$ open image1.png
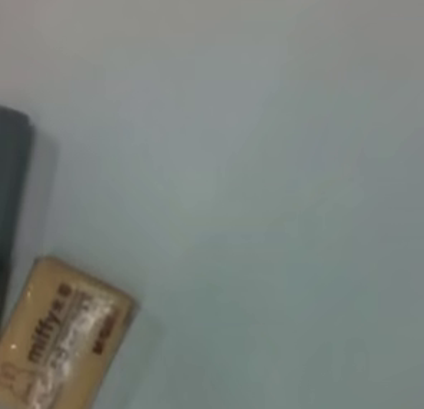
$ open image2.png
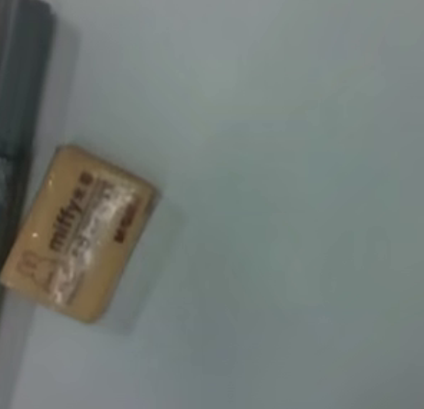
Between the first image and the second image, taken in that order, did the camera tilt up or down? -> down
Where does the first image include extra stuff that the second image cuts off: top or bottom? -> top
